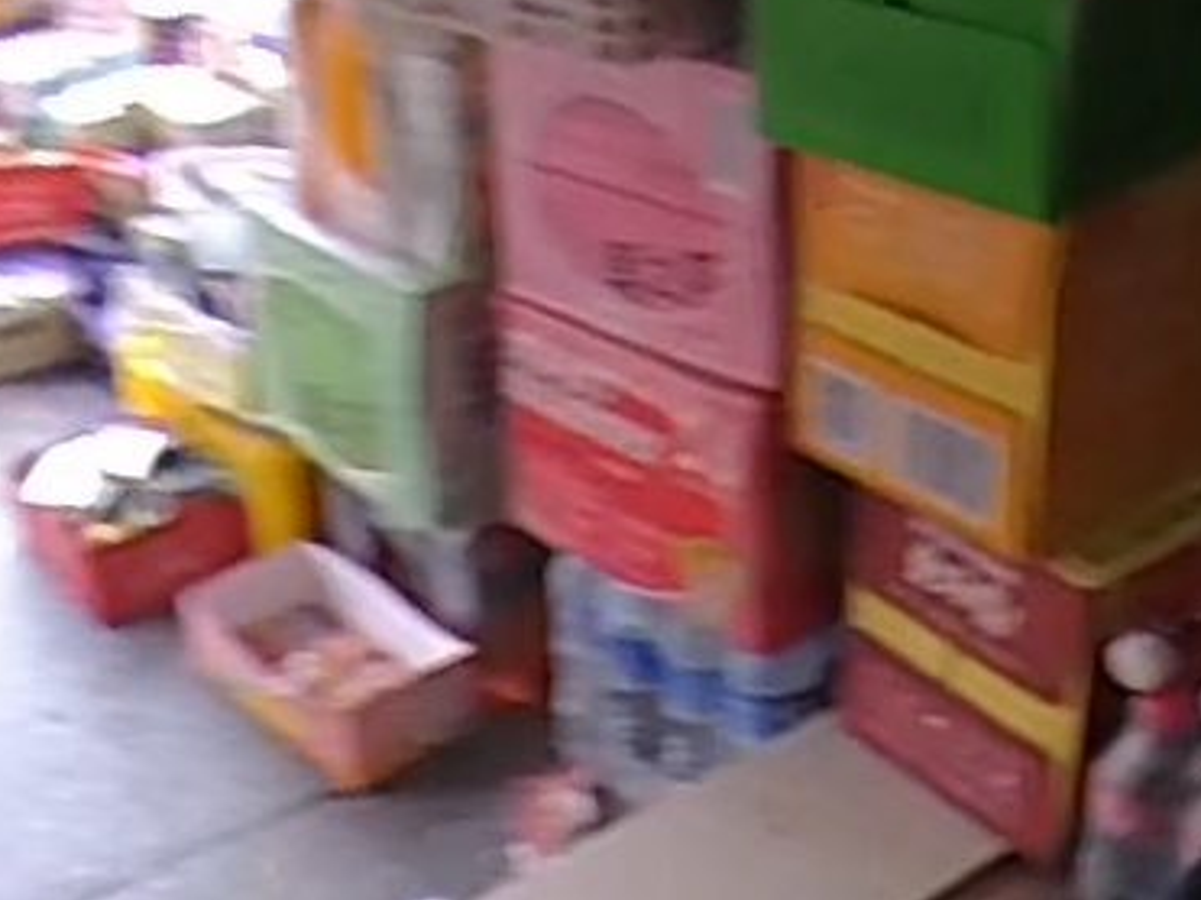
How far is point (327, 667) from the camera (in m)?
1.545
